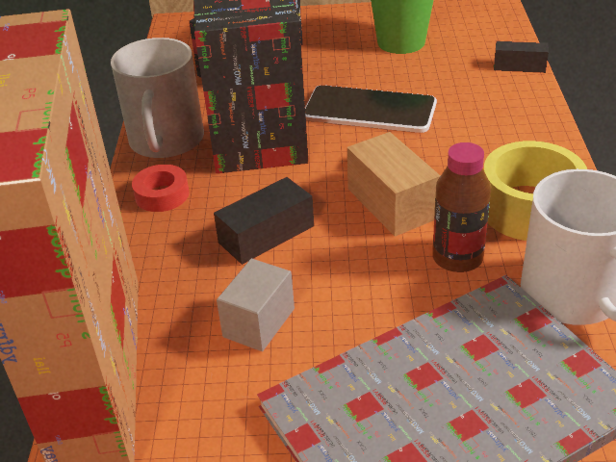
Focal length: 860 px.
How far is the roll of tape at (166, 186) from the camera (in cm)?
86.0
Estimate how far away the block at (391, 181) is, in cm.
83.7
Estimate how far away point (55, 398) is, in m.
0.57
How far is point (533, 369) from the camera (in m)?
0.67
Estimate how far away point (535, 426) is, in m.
0.63
